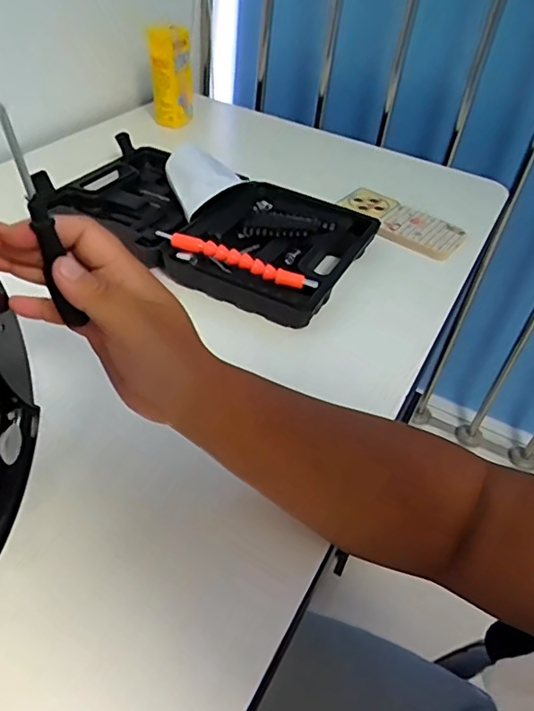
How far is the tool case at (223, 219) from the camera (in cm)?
62.1
